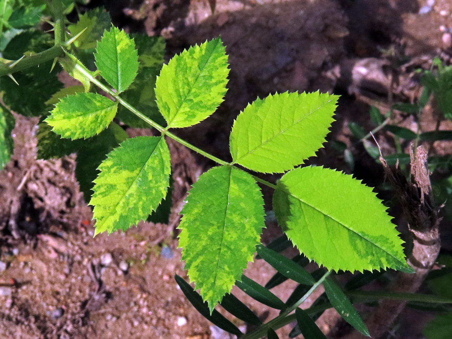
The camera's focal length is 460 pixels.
Distance (the dark green leaf at column 285, row 266, the green leaflet at column 220, row 230): 4 centimetres
est. length of the dark green leaf at column 285, row 266: 2 centimetres
longest extent of the green leaflet at column 220, row 230: 3 centimetres
the dark green leaf at column 285, row 266 depth: 14 centimetres
the green leaflet at column 220, row 230 breadth: 2 centimetres
